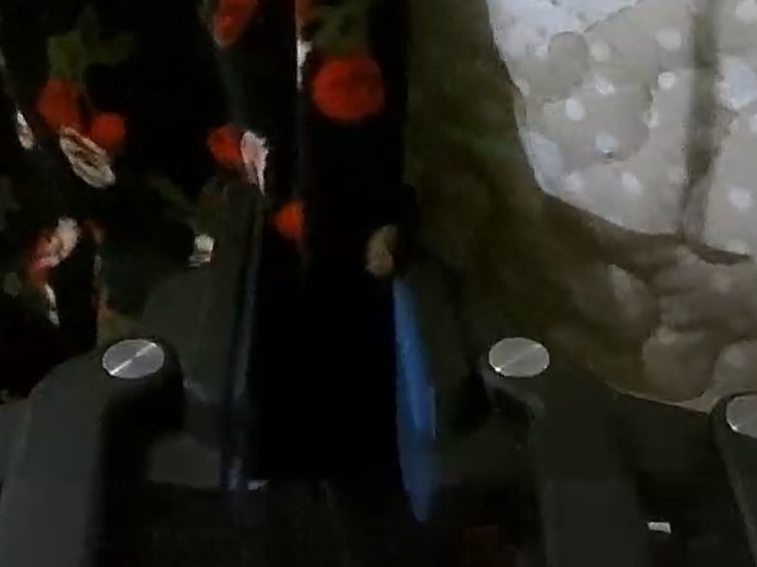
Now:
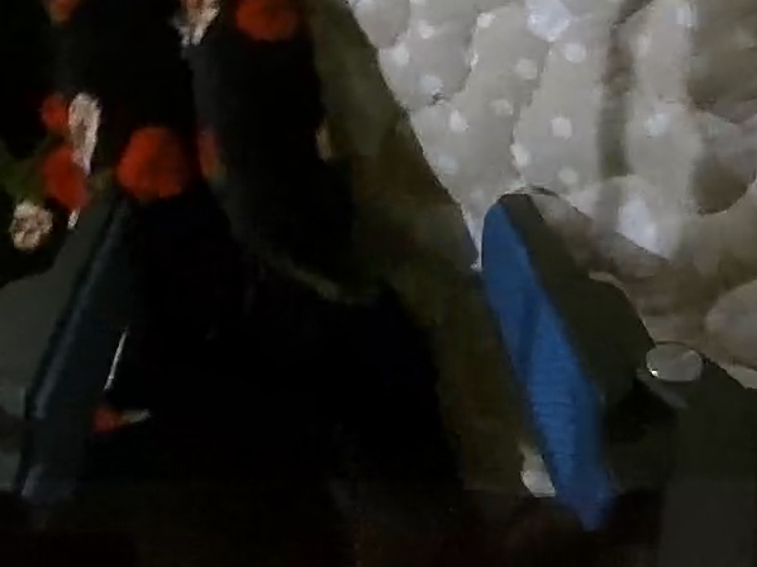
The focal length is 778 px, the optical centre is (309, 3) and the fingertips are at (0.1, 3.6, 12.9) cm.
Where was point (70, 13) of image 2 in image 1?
[236, 37]
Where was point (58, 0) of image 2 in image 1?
[221, 24]
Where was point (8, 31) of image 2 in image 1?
[160, 59]
